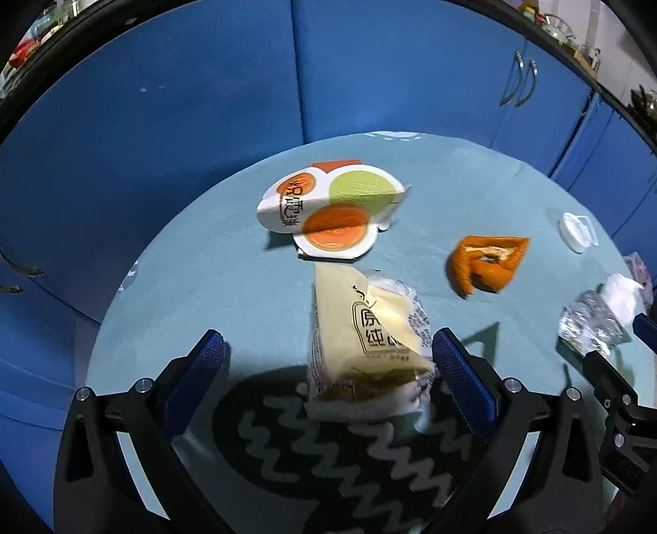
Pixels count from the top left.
The orange peel at pixel column 487, row 263 is at a depth of 128 mm.
From the lens, the orange-and-green snack packet at pixel column 333, row 210 is about 132 mm away.
From the lens, the teal tablecloth at pixel column 197, row 255 is about 152 mm away.
The camera sees the cream bread wrapper at pixel column 366, row 349 at a depth of 93 mm.
Of the point at column 312, row 225 and the point at column 511, row 164, the one in front from the camera's view is the point at column 312, row 225.
Looking at the point at column 322, row 422 and the point at column 525, row 184, what sits nearer the lens is the point at column 322, row 422.
Looking through the camera, the point at column 410, row 347 is about 101 mm away.
